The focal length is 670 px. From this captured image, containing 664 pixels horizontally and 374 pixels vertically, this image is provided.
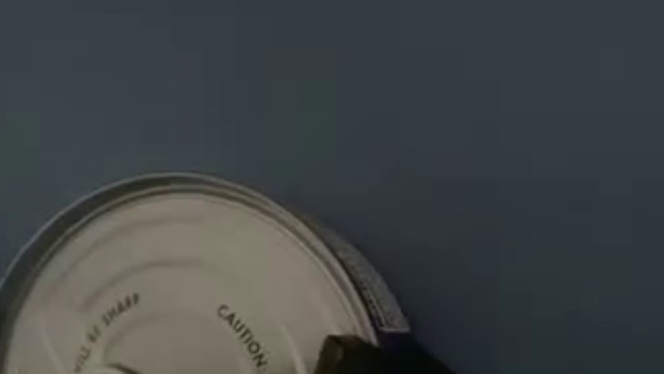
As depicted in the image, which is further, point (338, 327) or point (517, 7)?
point (517, 7)

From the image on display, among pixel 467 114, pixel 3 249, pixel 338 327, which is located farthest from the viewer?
pixel 3 249

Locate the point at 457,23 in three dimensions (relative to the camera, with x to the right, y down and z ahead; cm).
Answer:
(2.7, -3.4, 14.5)

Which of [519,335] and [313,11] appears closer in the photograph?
[519,335]

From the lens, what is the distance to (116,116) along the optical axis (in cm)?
17.2

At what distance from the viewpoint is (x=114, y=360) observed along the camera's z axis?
122 mm

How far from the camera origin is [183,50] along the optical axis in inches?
6.65

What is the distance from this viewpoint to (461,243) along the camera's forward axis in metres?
0.135

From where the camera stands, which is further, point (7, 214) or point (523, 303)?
point (7, 214)

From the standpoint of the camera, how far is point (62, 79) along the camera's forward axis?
0.595 feet

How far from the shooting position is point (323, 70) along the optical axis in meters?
0.154

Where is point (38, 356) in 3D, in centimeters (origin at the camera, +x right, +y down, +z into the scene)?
(-5.8, 3.3, 12.8)

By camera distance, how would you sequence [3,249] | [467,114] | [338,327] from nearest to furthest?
[338,327]
[467,114]
[3,249]

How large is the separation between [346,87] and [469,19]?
0.098 ft

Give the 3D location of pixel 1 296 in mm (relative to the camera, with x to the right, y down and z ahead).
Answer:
(-66, 22, 132)

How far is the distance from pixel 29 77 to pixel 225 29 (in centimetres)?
6.0

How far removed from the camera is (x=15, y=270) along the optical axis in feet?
0.430

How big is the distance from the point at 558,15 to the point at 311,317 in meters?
0.079

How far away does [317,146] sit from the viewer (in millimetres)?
151

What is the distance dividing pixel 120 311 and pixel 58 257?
1.8 cm

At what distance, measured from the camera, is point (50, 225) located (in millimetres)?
130

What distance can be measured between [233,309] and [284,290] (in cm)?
1.0

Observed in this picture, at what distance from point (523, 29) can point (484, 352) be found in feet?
0.217
